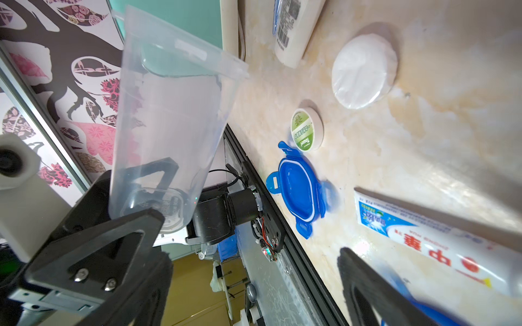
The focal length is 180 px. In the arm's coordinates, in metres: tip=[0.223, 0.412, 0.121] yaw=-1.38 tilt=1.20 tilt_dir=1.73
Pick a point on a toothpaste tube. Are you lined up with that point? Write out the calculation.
Toothpaste tube: pixel (455, 247)
Spot straight below the gripper: (388, 211)
Error right in the picture ≈ 0.035 m
Error up in the picture ≈ 0.008 m, ignoring height (the point only appears below the landing spot because of the viewpoint)
Picture right, in the arm's axes = (cos(yaw), sin(yaw)) = (cos(-1.38), sin(-1.38)) = (0.190, -0.982)
Picture up, in the arm's axes = (-sin(yaw), cos(yaw)) = (0.982, 0.190)
Move = error right * picture right + error up * picture up = 0.035 * (0.190, -0.982) + 0.008 * (0.982, 0.190) = (0.015, -0.033) m
Goal = tip + move = (0.223, 0.412) + (0.015, -0.033) = (0.238, 0.379) m
Length of the move = sqrt(0.015^2 + (-0.033)^2) = 0.036 m
Lined up (within 0.02 m)? 0.036 >= 0.02, so no
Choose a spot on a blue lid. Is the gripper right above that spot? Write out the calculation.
Blue lid: pixel (294, 182)
Spot straight below the gripper: (388, 211)
Error right in the picture ≈ -0.127 m
Error up in the picture ≈ -0.054 m, ignoring height (the point only appears above the landing spot because of the viewpoint)
Picture right, in the arm's axes = (cos(yaw), sin(yaw)) = (cos(-1.38), sin(-1.38)) = (0.190, -0.982)
Picture up, in the arm's axes = (-sin(yaw), cos(yaw)) = (0.982, 0.190)
Move = error right * picture right + error up * picture up = -0.127 * (0.190, -0.982) + (-0.054) * (0.982, 0.190) = (-0.077, 0.114) m
Goal = tip + move = (0.223, 0.412) + (-0.077, 0.114) = (0.146, 0.526) m
Length of the move = sqrt((-0.077)^2 + 0.114^2) = 0.138 m
Lined up (within 0.02 m)? 0.138 >= 0.02, so no
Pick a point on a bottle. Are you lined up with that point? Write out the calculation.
Bottle: pixel (298, 16)
Spot straight below the gripper: (388, 211)
Error right in the picture ≈ -0.097 m
Error up in the picture ≈ 0.121 m
Picture right, in the arm's axes = (cos(yaw), sin(yaw)) = (cos(-1.38), sin(-1.38)) = (0.190, -0.982)
Picture up, in the arm's axes = (-sin(yaw), cos(yaw)) = (0.982, 0.190)
Move = error right * picture right + error up * picture up = -0.097 * (0.190, -0.982) + 0.121 * (0.982, 0.190) = (0.100, 0.118) m
Goal = tip + move = (0.223, 0.412) + (0.100, 0.118) = (0.323, 0.530) m
Length of the move = sqrt(0.100^2 + 0.118^2) = 0.155 m
Lined up (within 0.02 m)? 0.155 >= 0.02, so no
